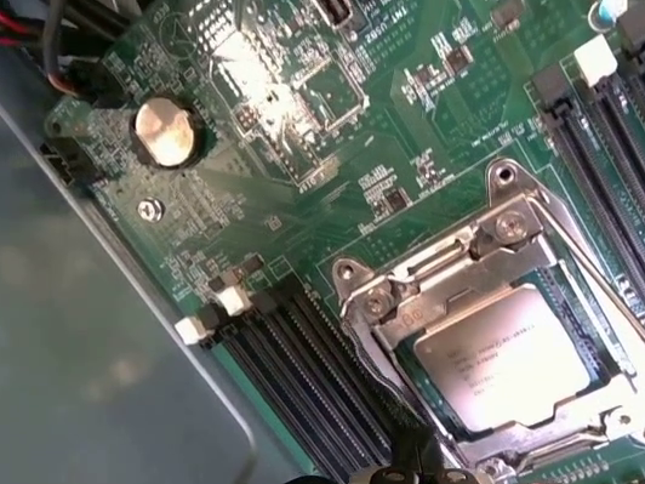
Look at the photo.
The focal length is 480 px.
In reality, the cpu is 4.2 cm wide.
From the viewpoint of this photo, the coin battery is 14.4 cm away.
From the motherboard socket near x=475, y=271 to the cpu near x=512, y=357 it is 2.9 cm.
